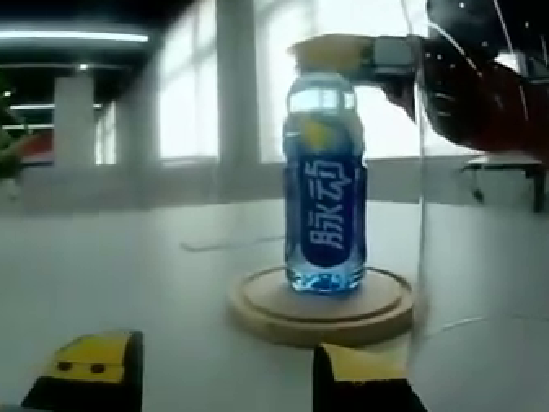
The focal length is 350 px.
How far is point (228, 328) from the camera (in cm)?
24.8
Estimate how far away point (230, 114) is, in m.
3.053
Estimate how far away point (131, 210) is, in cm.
113.3
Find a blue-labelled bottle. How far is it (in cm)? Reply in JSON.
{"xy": [325, 171], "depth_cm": 25.7}
